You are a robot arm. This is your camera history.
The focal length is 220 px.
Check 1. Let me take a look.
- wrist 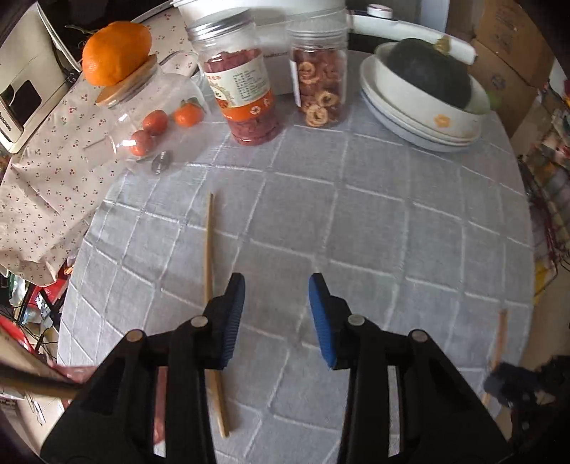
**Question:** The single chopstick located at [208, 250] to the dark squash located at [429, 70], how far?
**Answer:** ~0.266 m

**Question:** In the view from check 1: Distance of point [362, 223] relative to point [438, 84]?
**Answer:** ~0.155 m

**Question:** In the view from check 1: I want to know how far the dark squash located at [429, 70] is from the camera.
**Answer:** ~0.124 m

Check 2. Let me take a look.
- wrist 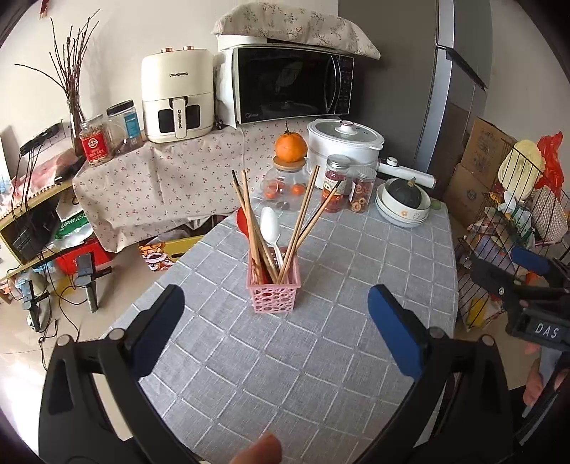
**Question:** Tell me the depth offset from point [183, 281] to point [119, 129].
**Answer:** ~0.079 m

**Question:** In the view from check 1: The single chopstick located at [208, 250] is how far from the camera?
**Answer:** ~0.189 m

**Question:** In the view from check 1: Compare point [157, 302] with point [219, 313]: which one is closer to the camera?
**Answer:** point [219, 313]

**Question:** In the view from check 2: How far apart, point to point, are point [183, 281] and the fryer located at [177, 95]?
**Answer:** ~0.496 m

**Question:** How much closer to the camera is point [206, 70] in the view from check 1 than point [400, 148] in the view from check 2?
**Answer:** 0.612 m

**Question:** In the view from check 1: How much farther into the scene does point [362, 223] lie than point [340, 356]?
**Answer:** ~0.118 m

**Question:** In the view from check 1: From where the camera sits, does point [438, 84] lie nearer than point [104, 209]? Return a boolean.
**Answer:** true

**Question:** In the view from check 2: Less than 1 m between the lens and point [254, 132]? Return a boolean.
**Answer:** true

